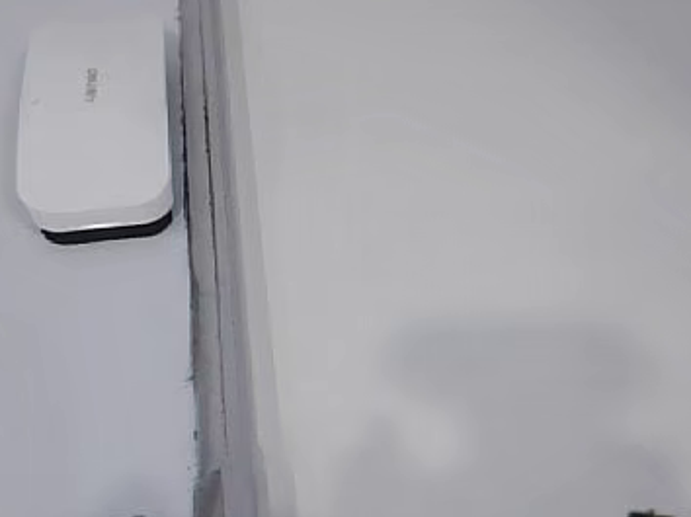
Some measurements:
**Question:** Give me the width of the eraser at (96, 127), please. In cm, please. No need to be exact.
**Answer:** 6

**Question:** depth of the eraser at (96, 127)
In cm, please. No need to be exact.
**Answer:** 40

